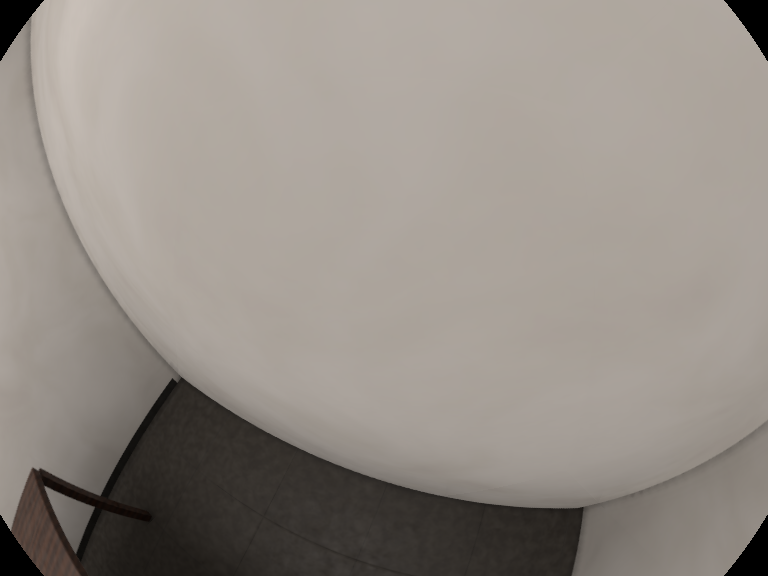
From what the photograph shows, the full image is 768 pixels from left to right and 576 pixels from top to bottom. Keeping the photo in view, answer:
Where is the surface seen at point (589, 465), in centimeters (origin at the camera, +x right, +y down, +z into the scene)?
(37.9, 32.7, 31.4)

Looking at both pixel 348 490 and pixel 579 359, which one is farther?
pixel 348 490

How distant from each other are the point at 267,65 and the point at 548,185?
6.41 inches

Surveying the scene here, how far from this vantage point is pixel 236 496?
0.856 metres

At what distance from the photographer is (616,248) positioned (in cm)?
10.8

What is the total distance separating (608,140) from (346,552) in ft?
4.407

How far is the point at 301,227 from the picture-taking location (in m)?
0.176

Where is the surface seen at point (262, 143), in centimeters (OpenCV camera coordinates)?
(-7.6, -9.1, 14.0)

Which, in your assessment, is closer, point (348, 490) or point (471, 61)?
point (471, 61)

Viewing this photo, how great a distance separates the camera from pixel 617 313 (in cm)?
13.2

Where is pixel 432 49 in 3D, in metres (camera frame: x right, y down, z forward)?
(0.021, -0.104, 0.083)

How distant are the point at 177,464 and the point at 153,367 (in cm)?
57.2

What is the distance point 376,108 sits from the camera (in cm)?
11.0

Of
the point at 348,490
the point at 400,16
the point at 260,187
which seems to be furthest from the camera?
the point at 348,490

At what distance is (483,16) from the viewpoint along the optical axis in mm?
65

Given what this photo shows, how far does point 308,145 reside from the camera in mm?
134

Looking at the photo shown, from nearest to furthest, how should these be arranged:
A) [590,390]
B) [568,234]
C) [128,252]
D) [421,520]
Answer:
1. [568,234]
2. [590,390]
3. [128,252]
4. [421,520]

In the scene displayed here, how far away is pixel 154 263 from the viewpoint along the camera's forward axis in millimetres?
325

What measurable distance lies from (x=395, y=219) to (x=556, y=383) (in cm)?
19.8

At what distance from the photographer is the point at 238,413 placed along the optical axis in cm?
109.3

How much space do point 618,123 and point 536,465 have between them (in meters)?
0.515

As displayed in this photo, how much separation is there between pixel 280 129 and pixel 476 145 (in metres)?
0.110
